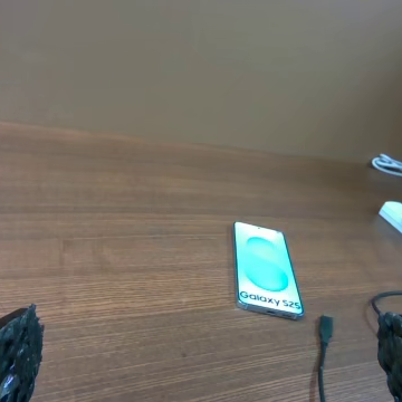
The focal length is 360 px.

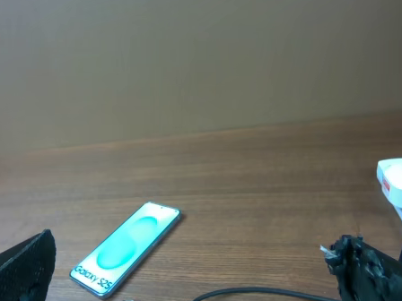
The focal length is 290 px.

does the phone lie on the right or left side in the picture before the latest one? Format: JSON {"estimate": "right"}
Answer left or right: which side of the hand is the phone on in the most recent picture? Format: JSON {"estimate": "left"}
